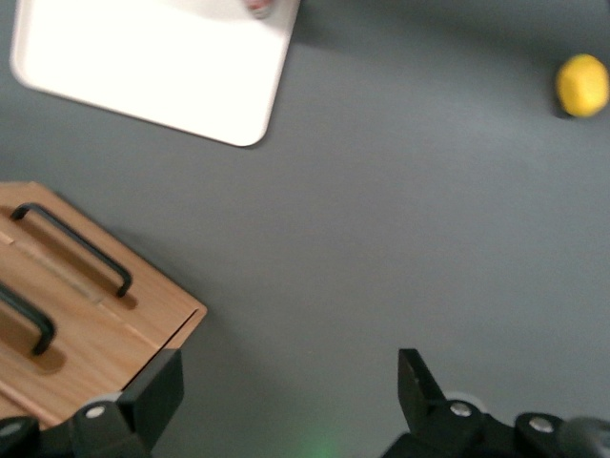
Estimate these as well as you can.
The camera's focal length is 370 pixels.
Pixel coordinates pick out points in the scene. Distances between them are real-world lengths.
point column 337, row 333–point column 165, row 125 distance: 43.5 cm
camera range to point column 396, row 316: 61.4 cm
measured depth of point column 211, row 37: 54.0 cm
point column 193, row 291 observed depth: 61.1 cm
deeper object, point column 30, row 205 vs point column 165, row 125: point column 165, row 125
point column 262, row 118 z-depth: 56.0 cm
